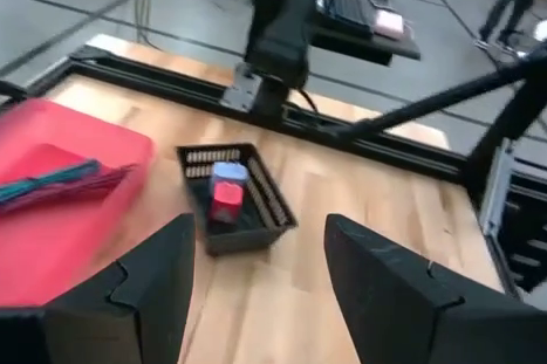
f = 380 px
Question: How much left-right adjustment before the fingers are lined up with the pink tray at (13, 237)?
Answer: Roughly 24.6 centimetres to the left for the pink tray at (13, 237).

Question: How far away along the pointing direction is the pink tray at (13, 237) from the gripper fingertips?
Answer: The pink tray at (13, 237): 26.4 centimetres.

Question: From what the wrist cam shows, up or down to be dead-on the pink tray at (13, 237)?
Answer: Go down to aim at the pink tray at (13, 237).

